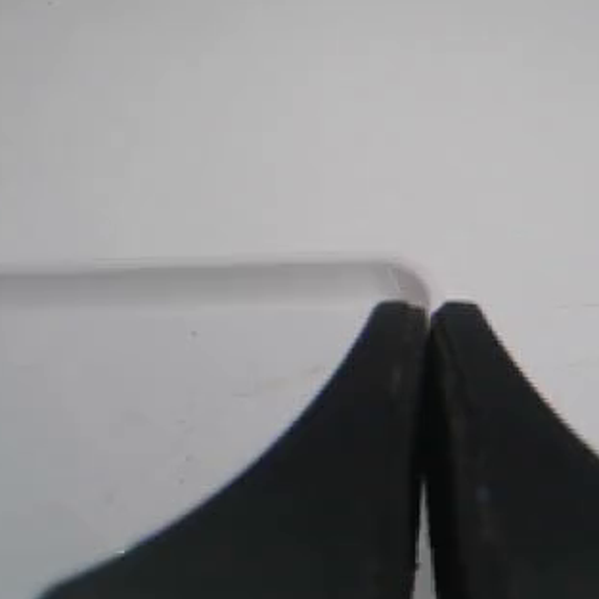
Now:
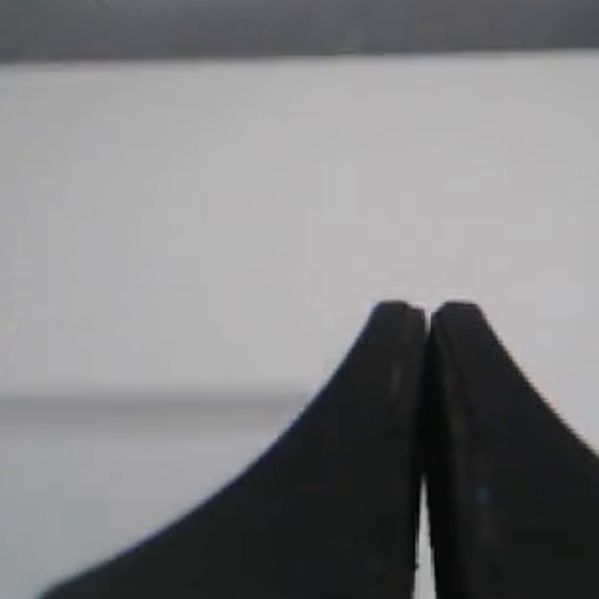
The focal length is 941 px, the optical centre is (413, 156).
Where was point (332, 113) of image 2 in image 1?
[337, 3]
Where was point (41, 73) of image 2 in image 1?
out of view
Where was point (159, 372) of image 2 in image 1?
[171, 256]
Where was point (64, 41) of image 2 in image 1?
out of view
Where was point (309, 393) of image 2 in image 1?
[321, 273]
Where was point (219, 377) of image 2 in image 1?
[230, 261]
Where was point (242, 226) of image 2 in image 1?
[248, 115]
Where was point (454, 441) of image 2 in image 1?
on the gripper
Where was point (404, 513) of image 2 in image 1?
on the gripper
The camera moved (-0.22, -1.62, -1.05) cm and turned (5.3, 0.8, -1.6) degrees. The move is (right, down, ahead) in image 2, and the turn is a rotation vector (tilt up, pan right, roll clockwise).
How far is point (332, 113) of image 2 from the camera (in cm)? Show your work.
Same point in image 1: (337, 3)
Lens distortion: small
Corrected for the turn = (337, 3) rotated by (-5.3, -0.8, 1.6) degrees = (328, 89)
Disparity in y = 89 − 113 = -24 px
Pixels from centre = 89 − 156 = -67 px
Depth = (focal length × move down − pixels from centre × move ahead) / disparity = (941 × (-1.62) − (-67) × (-1.05)) / (-24) = (-1524.42 − 70.35) / (-24) = -1594.77 / (-24) = 66.4 cm
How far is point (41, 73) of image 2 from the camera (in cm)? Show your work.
Same point in image 1: out of view, so can't triangulate
Depth ≈ 71.4 cm
